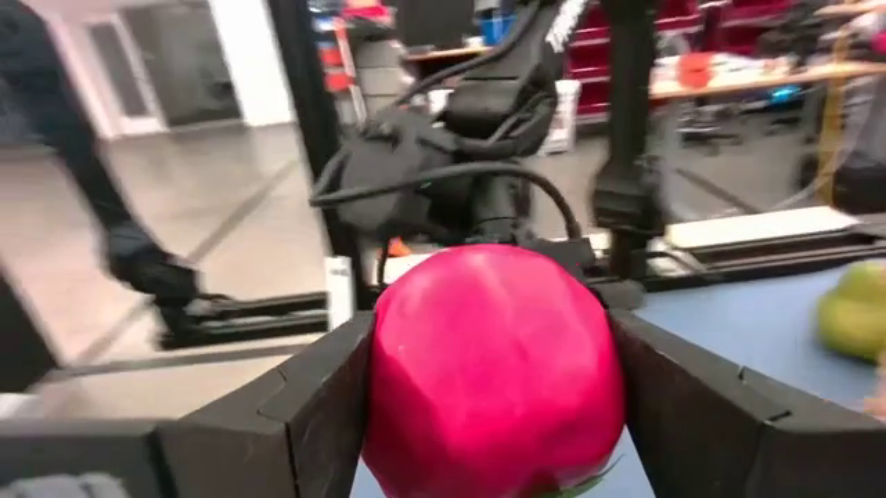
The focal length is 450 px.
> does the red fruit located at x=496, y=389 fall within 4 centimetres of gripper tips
yes
